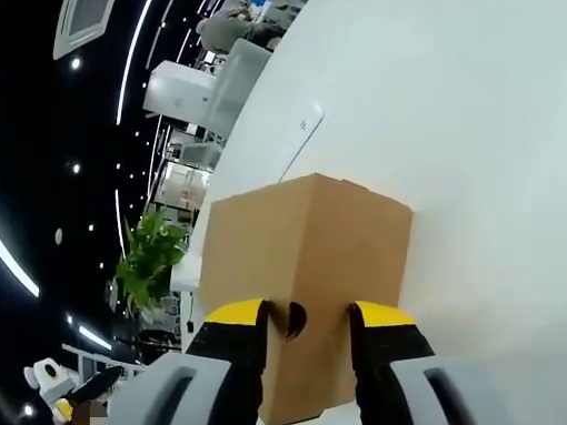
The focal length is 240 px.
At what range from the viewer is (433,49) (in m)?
0.145

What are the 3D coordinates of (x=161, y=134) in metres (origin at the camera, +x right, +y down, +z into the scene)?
(-2.928, -1.799, 4.815)

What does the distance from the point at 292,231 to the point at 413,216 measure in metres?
0.100

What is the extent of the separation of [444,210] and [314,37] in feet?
1.539

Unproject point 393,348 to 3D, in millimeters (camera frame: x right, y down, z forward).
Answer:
(39, 51, 68)

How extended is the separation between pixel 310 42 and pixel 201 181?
502.2 centimetres

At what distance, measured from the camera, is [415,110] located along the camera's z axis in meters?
0.164

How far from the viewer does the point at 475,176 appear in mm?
113

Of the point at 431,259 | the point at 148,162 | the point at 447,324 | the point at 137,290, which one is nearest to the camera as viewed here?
the point at 447,324

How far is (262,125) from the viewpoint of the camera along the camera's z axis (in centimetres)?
54.6

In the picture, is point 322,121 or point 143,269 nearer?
point 322,121

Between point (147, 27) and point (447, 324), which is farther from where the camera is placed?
point (147, 27)

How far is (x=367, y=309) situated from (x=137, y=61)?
18.417ft

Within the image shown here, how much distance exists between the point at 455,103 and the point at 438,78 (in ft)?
0.113

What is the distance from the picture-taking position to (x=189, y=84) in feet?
12.755

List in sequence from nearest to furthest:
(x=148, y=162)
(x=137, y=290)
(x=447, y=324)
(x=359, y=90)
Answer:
(x=447, y=324)
(x=359, y=90)
(x=137, y=290)
(x=148, y=162)

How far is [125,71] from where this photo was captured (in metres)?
3.213

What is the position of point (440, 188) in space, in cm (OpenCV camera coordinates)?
(11.0, -1.6, 13.7)

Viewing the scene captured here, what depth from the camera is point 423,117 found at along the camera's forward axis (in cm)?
15.7

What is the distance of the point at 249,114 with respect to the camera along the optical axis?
71.0 centimetres

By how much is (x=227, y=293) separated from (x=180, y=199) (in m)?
5.334

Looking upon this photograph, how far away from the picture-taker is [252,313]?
99mm

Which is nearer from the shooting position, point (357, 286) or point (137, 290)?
point (357, 286)
